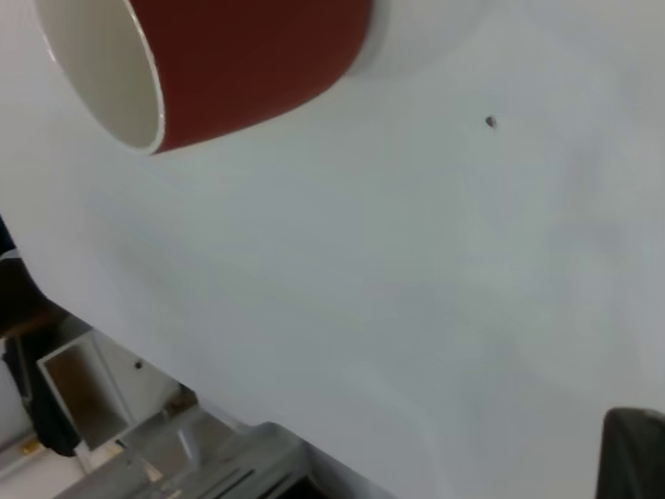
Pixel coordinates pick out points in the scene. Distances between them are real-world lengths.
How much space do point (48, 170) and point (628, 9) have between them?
53.8cm

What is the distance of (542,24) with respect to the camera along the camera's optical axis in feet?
0.818

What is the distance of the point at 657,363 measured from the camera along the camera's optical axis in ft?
0.916

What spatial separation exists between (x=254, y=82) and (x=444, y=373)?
17.1cm

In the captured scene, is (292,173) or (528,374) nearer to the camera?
(528,374)

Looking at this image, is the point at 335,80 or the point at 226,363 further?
the point at 226,363

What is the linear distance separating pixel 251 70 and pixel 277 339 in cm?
25.8

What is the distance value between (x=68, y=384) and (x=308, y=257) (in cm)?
275.0

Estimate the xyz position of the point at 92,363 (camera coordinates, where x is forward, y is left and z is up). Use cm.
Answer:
(302.5, 82.6, -39.5)

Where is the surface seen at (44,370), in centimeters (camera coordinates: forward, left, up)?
(292.1, 95.5, -40.3)

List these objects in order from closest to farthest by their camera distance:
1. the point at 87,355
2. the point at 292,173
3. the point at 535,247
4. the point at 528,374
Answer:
1. the point at 535,247
2. the point at 528,374
3. the point at 292,173
4. the point at 87,355

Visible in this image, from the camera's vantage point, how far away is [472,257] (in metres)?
0.326

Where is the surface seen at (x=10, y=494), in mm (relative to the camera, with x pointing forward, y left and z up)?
(3292, 1197, -912)

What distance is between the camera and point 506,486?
1.265 feet

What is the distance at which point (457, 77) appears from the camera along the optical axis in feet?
0.936

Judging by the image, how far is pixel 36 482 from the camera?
131.16 inches

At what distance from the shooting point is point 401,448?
44.5 centimetres

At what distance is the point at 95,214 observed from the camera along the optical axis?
64.0cm

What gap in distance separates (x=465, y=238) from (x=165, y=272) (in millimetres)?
311

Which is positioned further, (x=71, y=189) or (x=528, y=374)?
(x=71, y=189)

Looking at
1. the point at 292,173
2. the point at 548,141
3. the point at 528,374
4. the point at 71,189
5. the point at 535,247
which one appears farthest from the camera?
the point at 71,189

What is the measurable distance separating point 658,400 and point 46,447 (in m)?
3.058

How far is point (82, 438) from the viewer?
3039 mm
